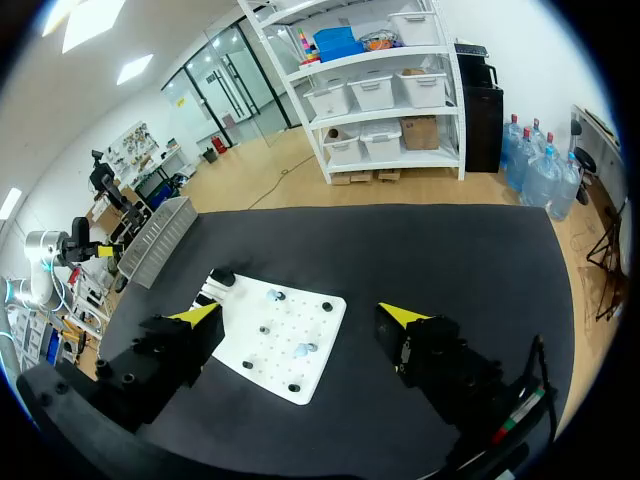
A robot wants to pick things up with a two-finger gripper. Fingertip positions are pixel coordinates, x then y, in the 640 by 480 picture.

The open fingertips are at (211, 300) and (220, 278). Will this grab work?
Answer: No

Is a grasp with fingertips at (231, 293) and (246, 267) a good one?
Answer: No

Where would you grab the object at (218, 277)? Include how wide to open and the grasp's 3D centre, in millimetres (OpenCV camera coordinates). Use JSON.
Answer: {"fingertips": [[221, 266], [229, 295]], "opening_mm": 83, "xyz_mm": [-159, 91, 384]}

